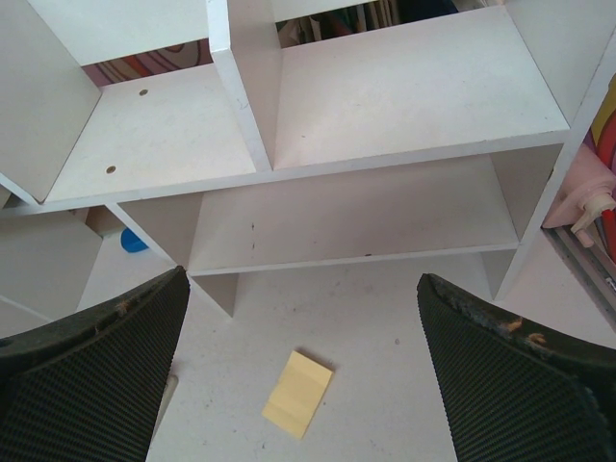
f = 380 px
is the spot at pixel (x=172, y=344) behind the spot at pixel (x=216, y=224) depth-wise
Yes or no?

No

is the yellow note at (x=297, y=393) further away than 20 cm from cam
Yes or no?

Yes

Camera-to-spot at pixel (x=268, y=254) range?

Looks like 37.4 cm.

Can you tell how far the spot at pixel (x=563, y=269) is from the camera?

It's 42.6 cm away.

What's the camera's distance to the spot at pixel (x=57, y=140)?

Somewhere near 31.0 cm.

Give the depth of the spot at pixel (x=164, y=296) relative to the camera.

The depth is 12.5 cm.

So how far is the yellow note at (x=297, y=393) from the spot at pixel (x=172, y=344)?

It comes to 30.9 cm.

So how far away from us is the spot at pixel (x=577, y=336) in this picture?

I'd say 38.6 cm.

